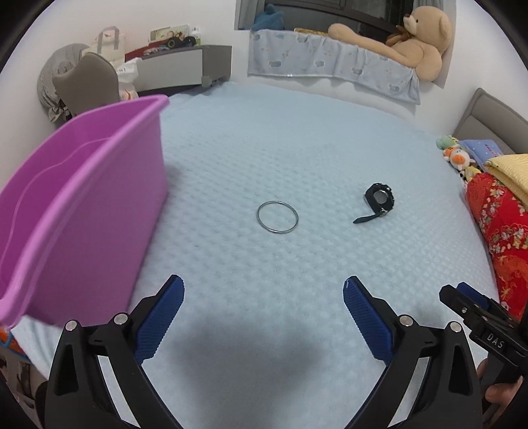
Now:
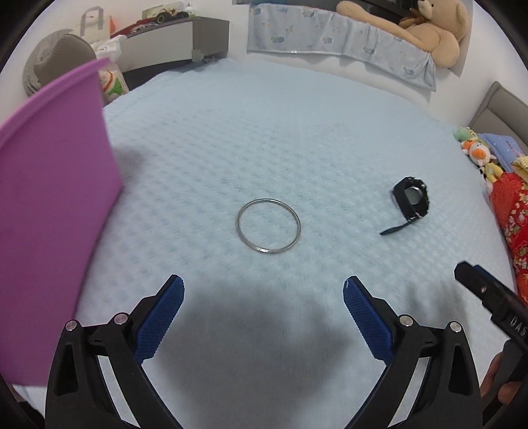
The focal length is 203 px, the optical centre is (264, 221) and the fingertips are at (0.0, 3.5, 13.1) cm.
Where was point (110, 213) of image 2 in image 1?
[161, 213]
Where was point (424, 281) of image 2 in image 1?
[388, 258]
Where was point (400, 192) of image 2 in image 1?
[370, 195]
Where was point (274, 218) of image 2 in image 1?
[281, 213]
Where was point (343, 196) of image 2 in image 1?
[326, 199]
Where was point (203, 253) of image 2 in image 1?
[237, 233]
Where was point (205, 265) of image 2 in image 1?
[239, 241]
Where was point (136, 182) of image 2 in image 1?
[178, 190]
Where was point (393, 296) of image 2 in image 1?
[366, 275]
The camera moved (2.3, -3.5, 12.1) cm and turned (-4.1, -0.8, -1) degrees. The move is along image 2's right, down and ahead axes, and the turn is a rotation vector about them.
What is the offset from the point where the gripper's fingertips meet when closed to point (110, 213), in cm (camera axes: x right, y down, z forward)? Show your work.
Same point in image 1: (161, 213)
Lens distortion: too large to triangulate
Depth by eye: about 21.1 cm
Right of the camera: about -20.3 cm
Down from the camera: about -1.0 cm
Offset = (right, down, depth) - fingertips = (-20.3, -1.0, 21.1) - (0.0, 3.5, 13.1) = (-20.3, -4.5, 8.0) cm
Between the fingers? no
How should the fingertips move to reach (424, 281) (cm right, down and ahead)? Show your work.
Same point in image 1: (388, 258)
Lens distortion: too large to triangulate
Depth by eye: about 19.2 cm
Right of the camera: about 20.7 cm
Down from the camera: about 7.8 cm
Offset = (right, down, depth) - fingertips = (20.7, 7.8, 19.2) - (0.0, 3.5, 13.1) = (20.7, 4.3, 6.1) cm
Between the fingers? no
